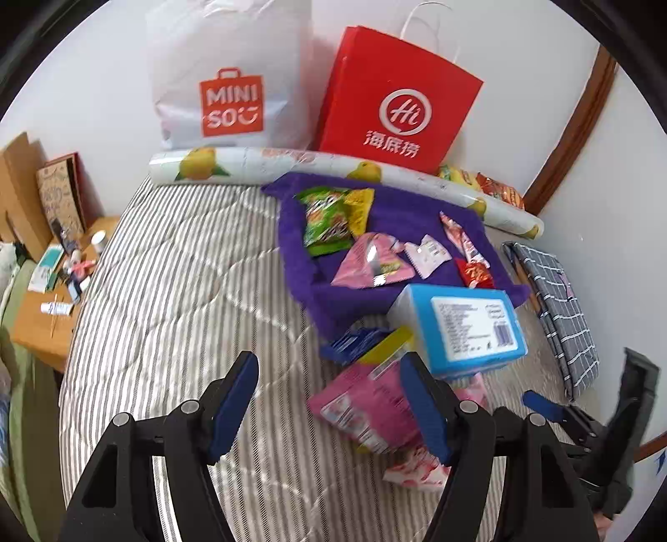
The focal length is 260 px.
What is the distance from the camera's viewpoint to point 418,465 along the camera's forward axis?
170 millimetres

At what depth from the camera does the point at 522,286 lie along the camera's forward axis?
1.036 feet

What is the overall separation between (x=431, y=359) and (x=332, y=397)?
0.087 metres

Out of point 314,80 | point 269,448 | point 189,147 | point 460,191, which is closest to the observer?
point 269,448

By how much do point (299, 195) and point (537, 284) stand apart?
0.443m

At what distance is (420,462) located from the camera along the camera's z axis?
17.1 centimetres

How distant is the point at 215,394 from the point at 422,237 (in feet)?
1.228

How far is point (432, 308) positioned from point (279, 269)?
16.6 centimetres

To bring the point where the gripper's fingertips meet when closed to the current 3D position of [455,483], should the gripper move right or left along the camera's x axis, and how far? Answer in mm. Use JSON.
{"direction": "right", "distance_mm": 31}

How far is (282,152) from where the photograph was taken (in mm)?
319

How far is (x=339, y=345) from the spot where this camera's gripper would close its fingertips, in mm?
97

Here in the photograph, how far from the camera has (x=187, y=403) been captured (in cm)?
7.2

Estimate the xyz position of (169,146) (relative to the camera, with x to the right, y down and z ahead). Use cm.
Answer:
(-24.1, -21.6, 28.7)

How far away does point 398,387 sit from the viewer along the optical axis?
0.538 ft

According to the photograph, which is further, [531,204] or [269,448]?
[531,204]

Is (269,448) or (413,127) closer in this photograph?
(269,448)

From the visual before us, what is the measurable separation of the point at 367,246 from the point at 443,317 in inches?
4.01

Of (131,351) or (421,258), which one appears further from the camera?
(421,258)

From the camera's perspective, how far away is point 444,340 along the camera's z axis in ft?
0.676

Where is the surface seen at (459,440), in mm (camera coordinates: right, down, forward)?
(40, 47, 62)

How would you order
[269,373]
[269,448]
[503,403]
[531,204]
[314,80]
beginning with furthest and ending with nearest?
[531,204] → [314,80] → [503,403] → [269,373] → [269,448]

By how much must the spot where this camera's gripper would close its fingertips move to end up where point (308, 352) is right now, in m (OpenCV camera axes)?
(-0.020, 0.024, 0.104)

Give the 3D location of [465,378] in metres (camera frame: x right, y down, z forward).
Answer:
(0.159, 0.104, 0.256)

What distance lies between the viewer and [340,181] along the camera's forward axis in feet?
1.169

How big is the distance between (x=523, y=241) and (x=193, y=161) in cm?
73.6

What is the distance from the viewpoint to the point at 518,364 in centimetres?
28.7

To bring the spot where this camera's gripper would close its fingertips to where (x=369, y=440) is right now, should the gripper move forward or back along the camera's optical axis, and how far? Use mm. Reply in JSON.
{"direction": "forward", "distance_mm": 33}
